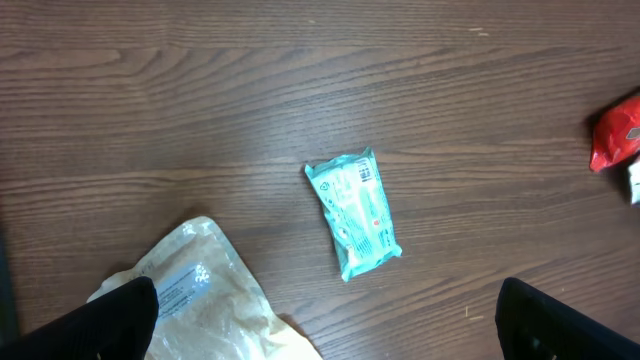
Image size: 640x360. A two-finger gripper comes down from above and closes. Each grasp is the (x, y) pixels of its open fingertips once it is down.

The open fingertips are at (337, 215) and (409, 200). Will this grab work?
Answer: No

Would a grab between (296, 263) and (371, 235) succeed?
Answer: No

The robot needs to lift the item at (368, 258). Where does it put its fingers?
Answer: [[317, 226], [389, 199]]

